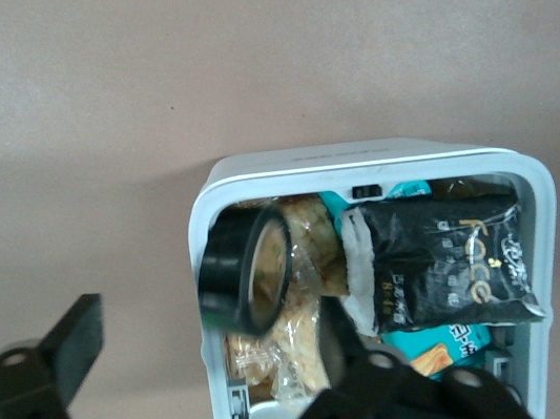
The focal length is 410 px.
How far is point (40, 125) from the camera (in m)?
0.275
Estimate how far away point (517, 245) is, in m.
0.160
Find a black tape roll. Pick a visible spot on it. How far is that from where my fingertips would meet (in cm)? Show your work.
Where the fingertips would meet: at (209, 325), depth ~ 16.4 cm
Black tape roll: at (245, 271), depth ~ 15.3 cm
Ahead = object depth - fingertip depth = 15.3 - 16.4 = -1.1 cm
Right of the fingertips ~ 1.4 cm
Down from the fingertips ~ -2.5 cm
Distance = sqrt(ahead**2 + right**2 + down**2) = sqrt((-1.1)**2 + 1.4**2 + (-2.5)**2) = 3.1 cm
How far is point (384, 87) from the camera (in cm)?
27.3
